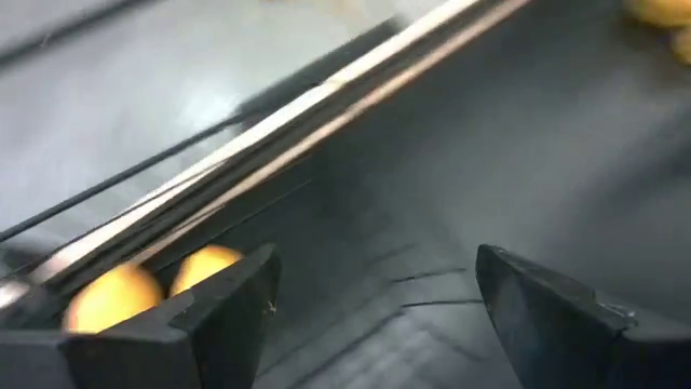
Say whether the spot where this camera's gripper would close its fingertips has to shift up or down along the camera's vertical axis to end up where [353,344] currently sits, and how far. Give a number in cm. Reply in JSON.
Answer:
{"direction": "down", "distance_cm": 11.4}

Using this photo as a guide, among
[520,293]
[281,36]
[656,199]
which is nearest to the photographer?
[520,293]

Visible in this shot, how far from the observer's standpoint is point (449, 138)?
36.7cm

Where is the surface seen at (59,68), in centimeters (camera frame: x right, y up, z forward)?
(-40.3, 18.1, 48.3)

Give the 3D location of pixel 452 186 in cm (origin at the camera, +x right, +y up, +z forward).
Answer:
(10.6, 1.2, 35.6)

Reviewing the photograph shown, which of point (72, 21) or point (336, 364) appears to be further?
point (72, 21)

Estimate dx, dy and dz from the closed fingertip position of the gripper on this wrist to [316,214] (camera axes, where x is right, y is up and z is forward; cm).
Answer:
(-4.1, 0.3, 22.8)

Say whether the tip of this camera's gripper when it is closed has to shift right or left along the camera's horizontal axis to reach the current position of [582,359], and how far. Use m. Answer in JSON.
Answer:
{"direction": "right", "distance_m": 0.034}

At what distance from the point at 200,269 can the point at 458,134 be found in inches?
11.00

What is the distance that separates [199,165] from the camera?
324 mm

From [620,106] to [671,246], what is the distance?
0.163 meters

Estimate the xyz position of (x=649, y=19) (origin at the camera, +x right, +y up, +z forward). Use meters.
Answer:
(0.376, 0.223, 0.433)

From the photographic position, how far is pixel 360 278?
0.329 meters

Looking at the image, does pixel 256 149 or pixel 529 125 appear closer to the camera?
pixel 256 149

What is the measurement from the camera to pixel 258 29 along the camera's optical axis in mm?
497

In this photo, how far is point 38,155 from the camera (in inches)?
16.26

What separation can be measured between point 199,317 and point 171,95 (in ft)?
1.554

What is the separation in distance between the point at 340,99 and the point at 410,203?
12.5cm

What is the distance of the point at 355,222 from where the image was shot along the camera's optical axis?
0.340 meters

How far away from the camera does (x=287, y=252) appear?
1.078 feet

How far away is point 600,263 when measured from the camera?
354mm

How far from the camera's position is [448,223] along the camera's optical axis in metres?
0.348

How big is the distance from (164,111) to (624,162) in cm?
54.9

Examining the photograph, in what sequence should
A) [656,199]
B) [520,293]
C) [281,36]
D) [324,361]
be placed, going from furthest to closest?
[281,36] → [656,199] → [324,361] → [520,293]

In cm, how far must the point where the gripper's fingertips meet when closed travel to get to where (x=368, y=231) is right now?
23.0

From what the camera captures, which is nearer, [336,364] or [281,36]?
[336,364]

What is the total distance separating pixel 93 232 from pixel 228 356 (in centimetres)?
30.2
